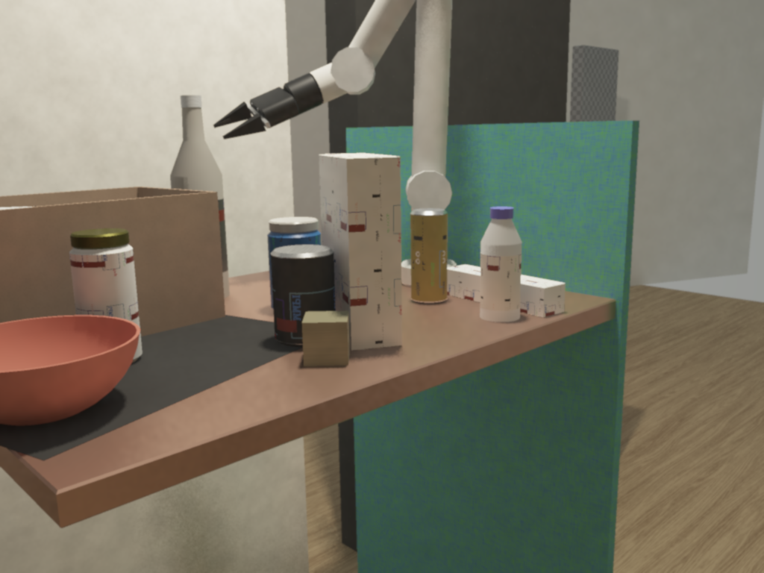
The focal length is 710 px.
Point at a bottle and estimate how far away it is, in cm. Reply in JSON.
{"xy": [501, 268], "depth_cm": 90.5}
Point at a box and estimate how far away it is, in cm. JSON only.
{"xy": [365, 243], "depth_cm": 78.7}
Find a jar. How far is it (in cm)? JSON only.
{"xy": [104, 275], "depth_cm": 73.5}
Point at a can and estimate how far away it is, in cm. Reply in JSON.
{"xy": [301, 288], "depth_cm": 80.6}
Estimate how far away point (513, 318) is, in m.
0.923
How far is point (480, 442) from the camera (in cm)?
126.8
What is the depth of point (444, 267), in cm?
101.5
